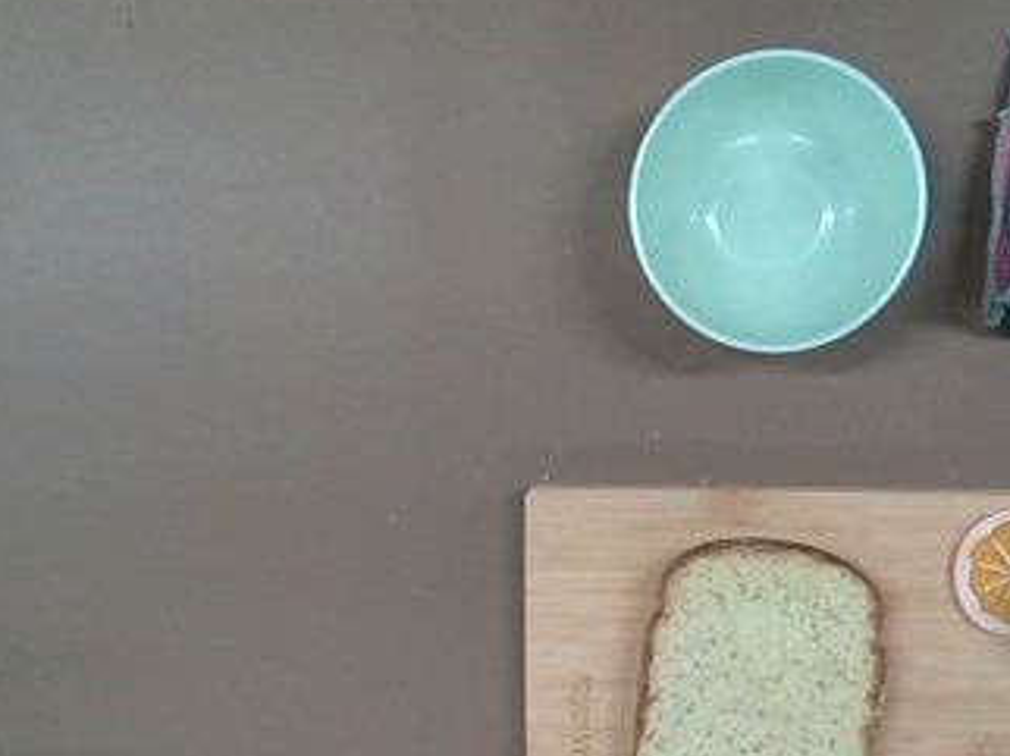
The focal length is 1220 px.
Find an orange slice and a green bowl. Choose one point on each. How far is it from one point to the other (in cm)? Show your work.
Orange slice: pixel (1008, 563), depth ~ 54.2 cm
Green bowl: pixel (779, 186), depth ~ 53.0 cm
Difference across the image ~ 19.5 cm
Depth difference = 54.2 - 53.0 = 1.2 cm
Straight-line distance = sqrt(difference across the image**2 + depth difference**2) = sqrt(19.5**2 + 1.2**2) = 19.5 cm
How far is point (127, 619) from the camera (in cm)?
59.7
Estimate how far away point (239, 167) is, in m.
0.56
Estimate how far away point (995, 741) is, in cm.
55.8
